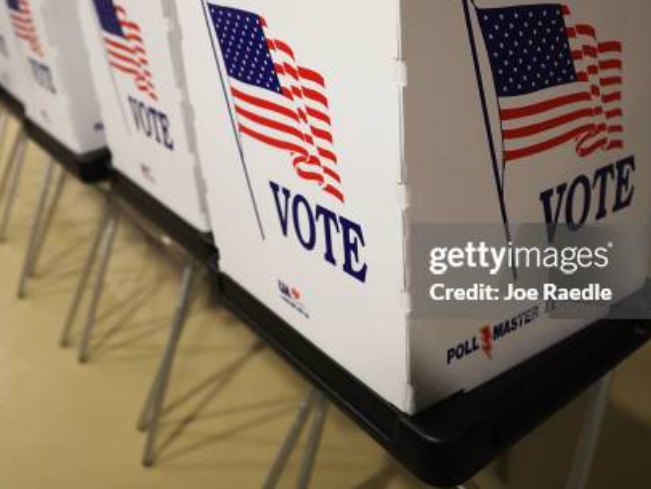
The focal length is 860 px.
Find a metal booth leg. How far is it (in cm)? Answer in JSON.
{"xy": [164, 369], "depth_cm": 171.0}
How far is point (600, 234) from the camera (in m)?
1.051
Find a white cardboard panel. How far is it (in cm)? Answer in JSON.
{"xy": [440, 74], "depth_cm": 82.6}
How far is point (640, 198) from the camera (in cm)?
108.0
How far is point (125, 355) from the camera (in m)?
2.065
